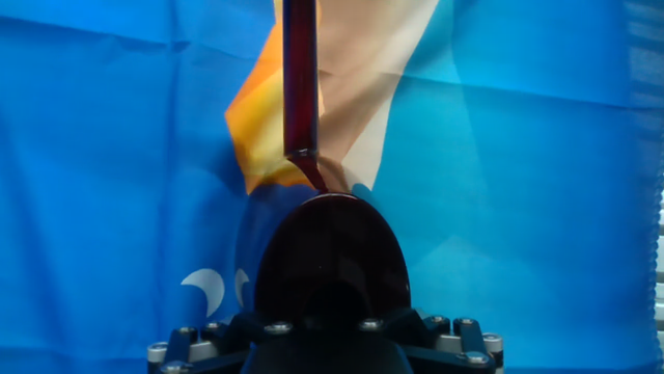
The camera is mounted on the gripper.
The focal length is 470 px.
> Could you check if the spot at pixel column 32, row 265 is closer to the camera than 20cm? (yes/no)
no
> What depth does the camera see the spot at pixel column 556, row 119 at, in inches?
15.2in
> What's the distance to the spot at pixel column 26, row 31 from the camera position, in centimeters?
34.2cm
